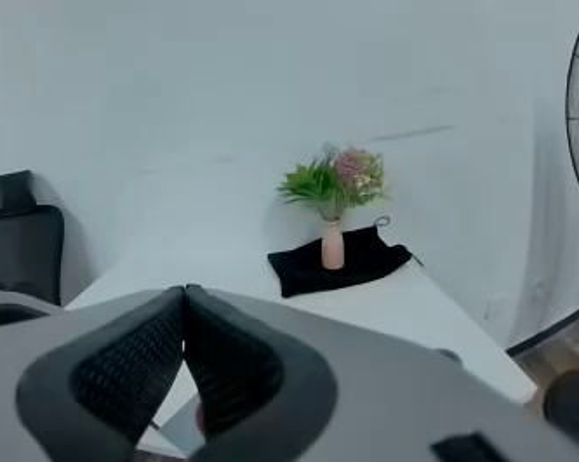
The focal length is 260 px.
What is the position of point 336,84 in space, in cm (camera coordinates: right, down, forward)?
(15.5, -39.7, 69.5)

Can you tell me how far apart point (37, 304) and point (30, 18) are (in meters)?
1.133

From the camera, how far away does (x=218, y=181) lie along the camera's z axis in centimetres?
74.7

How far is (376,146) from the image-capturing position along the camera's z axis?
770 millimetres

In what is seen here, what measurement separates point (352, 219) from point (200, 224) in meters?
0.457

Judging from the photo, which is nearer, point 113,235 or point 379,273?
point 379,273

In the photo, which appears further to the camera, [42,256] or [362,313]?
[42,256]

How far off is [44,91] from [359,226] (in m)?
1.169

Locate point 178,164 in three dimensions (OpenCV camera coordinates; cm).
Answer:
(-32.2, -19.2, 71.3)

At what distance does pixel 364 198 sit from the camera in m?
0.674

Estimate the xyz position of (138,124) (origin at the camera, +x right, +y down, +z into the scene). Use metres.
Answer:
(-0.444, -0.313, 0.651)

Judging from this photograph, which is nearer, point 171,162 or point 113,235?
point 171,162

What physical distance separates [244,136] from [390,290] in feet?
1.749

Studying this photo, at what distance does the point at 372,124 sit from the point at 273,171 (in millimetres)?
318

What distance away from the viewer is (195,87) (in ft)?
2.100

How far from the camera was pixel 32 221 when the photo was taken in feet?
2.098

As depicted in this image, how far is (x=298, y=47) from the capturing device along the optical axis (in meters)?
0.644

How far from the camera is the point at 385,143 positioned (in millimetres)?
771

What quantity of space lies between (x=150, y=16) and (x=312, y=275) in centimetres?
88.0

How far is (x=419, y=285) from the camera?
0.627m

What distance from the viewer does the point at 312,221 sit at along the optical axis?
82.3 centimetres
